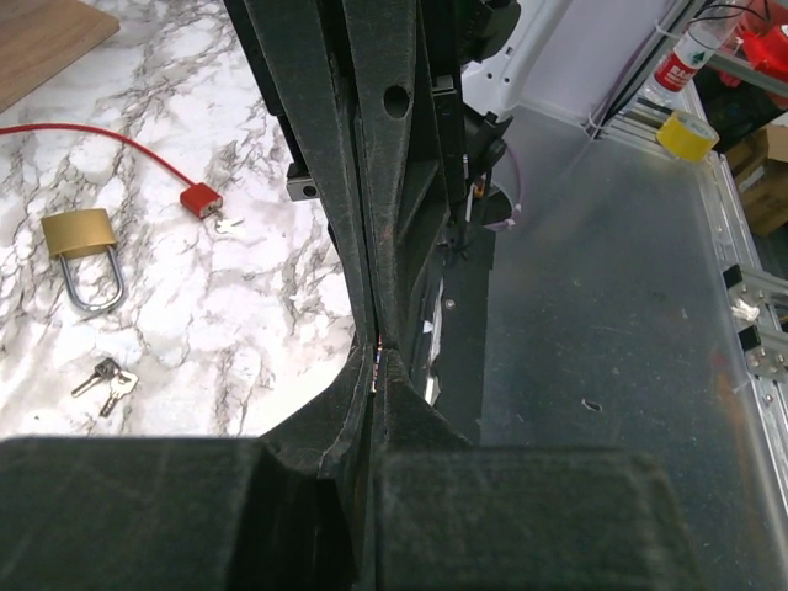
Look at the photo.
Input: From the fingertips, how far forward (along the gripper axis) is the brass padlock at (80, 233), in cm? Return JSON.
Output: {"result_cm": 26.7}
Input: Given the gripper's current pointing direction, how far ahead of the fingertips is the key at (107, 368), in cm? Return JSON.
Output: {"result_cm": 14.4}
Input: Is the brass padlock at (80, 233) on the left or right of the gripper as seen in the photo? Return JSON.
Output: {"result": "left"}
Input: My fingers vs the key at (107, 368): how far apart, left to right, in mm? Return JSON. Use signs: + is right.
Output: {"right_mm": -250}
